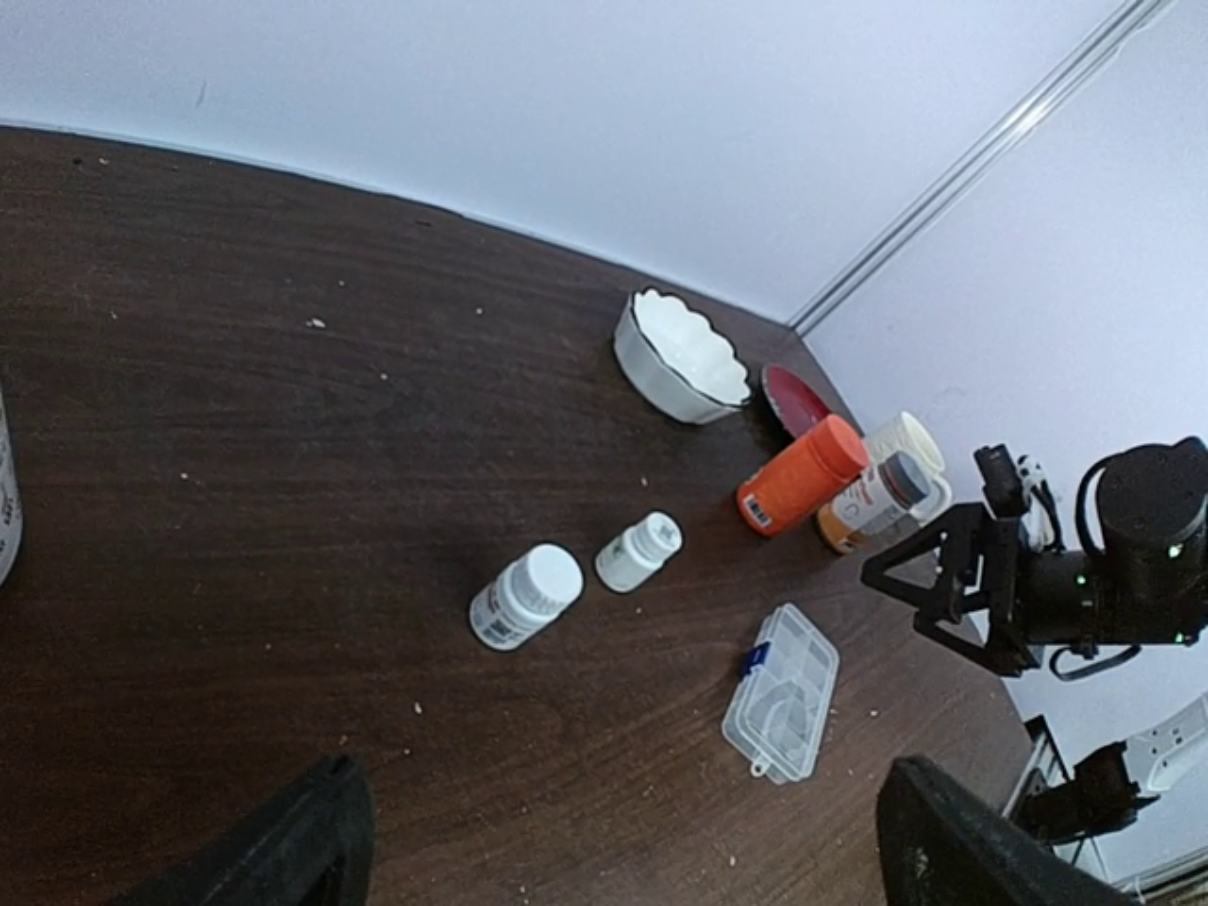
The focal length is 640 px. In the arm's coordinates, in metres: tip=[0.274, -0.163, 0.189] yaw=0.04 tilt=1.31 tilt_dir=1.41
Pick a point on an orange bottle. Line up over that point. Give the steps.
Orange bottle: pixel (823, 461)
Going straight down, the gripper lands at: (353, 887)
Offset right in the image: about 0.248 m
Offset up in the image: about 0.317 m
Image right, in the arm's axes = (cos(yaw), sin(yaw)) = (cos(0.04), sin(0.04)) = (0.999, 0.040)
Image up, in the arm's axes = (-sin(yaw), cos(yaw)) = (-0.040, 0.999)
Move = offset right * image right + offset up * image up = 0.248 * (0.999, 0.040) + 0.317 * (-0.040, 0.999) = (0.235, 0.327) m
Goal = tip + move = (0.274, -0.163) + (0.235, 0.327) = (0.509, 0.164) m
Distance to move = sqrt(0.235^2 + 0.327^2) = 0.403 m
Lined up to begin with (within 0.02 m)? 0.403 >= 0.02, so no
